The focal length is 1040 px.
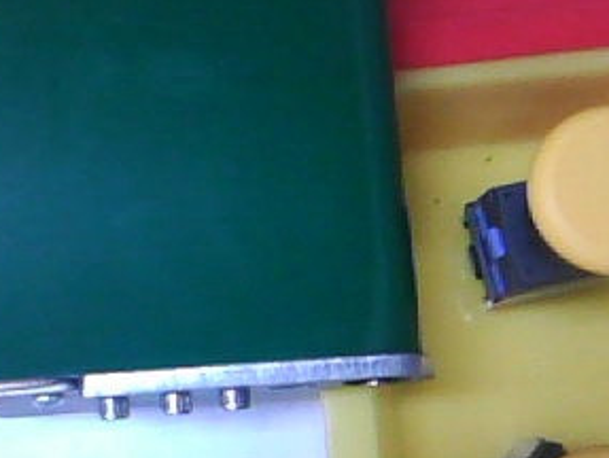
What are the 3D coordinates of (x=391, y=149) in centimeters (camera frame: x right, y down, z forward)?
(2.0, -1.9, 25.1)

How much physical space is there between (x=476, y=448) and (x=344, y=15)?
128mm

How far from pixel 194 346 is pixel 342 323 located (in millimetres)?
34

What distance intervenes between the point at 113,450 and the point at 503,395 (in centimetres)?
11.4

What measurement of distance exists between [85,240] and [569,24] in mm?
150

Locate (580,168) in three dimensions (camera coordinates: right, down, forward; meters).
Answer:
(0.060, -0.013, 0.241)

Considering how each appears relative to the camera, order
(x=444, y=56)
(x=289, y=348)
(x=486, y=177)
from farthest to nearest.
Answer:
1. (x=486, y=177)
2. (x=444, y=56)
3. (x=289, y=348)

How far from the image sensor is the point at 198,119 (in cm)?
24.9

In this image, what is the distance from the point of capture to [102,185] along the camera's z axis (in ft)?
0.799

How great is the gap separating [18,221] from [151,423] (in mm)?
86

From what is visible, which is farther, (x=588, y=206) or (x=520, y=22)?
(x=520, y=22)

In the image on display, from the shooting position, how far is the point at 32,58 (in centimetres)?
25.0

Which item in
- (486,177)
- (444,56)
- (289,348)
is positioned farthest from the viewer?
(486,177)

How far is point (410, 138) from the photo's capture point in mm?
316

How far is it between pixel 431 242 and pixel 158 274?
0.104m

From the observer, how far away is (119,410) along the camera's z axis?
238 mm

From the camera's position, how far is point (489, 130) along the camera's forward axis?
318 millimetres

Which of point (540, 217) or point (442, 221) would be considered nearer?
point (540, 217)

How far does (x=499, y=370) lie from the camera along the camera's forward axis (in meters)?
0.308

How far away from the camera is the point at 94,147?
24.6 centimetres

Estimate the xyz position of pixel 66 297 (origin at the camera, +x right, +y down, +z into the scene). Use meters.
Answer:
(-0.055, 0.016, 0.237)

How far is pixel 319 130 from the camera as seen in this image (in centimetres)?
25.0

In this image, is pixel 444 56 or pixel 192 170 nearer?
pixel 192 170
